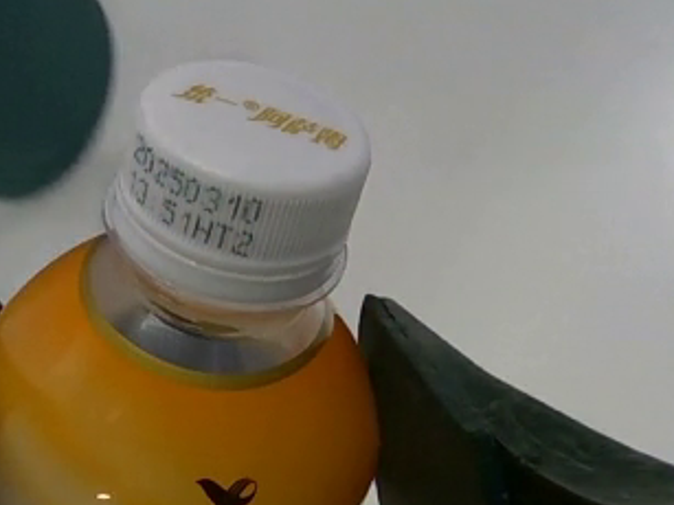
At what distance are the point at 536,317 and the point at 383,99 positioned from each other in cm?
14.1

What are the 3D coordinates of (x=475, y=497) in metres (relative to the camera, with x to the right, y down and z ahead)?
(0.013, 0.024, 0.089)

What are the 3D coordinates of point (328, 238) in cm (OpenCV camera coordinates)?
(-0.1, -0.2, 10.6)

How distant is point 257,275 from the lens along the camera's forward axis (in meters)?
0.103

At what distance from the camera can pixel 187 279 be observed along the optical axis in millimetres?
102

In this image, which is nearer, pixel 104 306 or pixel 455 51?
pixel 104 306

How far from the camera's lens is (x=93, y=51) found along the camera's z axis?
1.746 ft

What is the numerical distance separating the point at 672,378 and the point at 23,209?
1.378ft

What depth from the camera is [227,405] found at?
0.108 m

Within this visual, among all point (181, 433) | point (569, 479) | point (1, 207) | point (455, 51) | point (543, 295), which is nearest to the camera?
point (569, 479)

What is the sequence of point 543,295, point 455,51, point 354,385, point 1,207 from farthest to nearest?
point 1,207 → point 455,51 → point 543,295 → point 354,385

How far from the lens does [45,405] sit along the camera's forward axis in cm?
10.6

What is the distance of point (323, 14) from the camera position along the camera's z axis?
0.500 meters

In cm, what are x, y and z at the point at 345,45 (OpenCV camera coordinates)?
(0.4, -11.8, 49.1)

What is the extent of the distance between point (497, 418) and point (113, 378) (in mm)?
45

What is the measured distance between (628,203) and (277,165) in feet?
1.137

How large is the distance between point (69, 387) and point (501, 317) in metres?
0.348

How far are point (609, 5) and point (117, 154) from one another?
0.306 meters

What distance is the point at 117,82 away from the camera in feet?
1.852

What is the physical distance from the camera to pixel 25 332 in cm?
11.3

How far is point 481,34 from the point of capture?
457 millimetres

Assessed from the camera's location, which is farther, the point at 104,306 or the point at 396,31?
the point at 396,31
